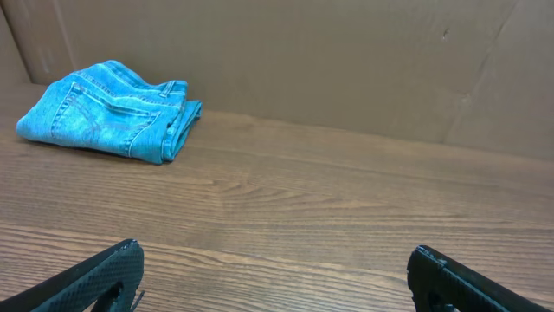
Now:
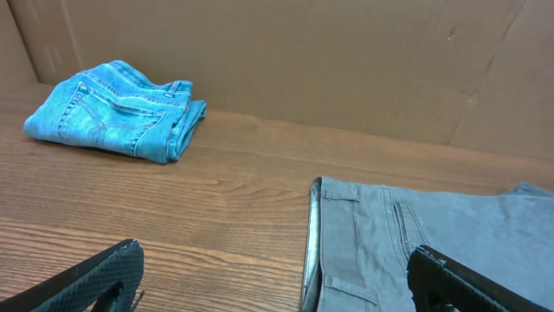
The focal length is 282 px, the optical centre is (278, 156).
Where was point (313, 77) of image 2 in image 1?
[309, 77]
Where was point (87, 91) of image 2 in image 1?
[81, 91]
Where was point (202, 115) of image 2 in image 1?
[197, 115]
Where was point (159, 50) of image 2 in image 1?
[154, 50]
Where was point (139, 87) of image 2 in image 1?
[134, 87]
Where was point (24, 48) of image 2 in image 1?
[16, 47]
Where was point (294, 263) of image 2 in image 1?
[290, 263]
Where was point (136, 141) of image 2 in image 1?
[130, 142]
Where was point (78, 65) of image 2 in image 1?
[71, 65]
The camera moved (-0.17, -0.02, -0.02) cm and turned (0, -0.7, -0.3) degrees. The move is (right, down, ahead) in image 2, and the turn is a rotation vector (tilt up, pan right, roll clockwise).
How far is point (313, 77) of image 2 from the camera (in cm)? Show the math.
In image 1: (309, 77)
Lens distortion: small
With the camera's turn undone = (309, 77) rotated by (0, 0.7, 0.3) degrees = (313, 77)
Disparity in x = 313 − 313 = 0 px, too small to triangulate
Estimated depth ≈ 56.7 cm
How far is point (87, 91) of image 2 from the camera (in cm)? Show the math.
In image 1: (81, 91)
Lens distortion: small
With the camera's turn undone = (81, 91) rotated by (0, 0.7, 0.3) degrees = (86, 91)
Disparity in x = 86 − 87 = -1 px, too small to triangulate
Estimated depth ≈ 44.7 cm
